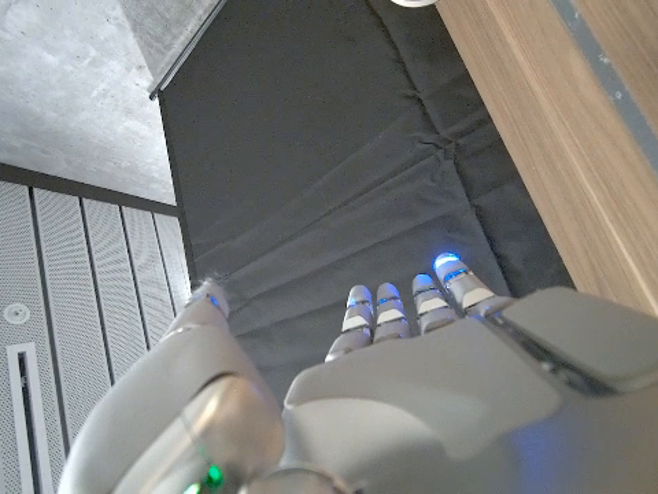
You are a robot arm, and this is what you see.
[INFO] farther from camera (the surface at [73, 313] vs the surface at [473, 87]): The surface at [73, 313]
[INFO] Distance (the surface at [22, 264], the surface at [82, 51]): 77.6 cm
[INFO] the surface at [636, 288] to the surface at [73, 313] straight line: 162.8 cm
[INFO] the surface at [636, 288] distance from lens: 28.7 cm
